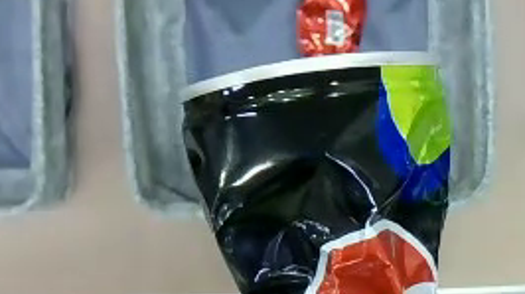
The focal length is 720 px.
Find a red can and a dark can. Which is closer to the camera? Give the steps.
Red can: pixel (330, 8), depth ~ 54.8 cm
Dark can: pixel (318, 156), depth ~ 11.9 cm
Depths: 11.9 < 54.8
Closer: dark can
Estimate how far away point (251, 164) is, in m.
0.121
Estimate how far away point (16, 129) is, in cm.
61.1
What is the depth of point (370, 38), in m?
0.594
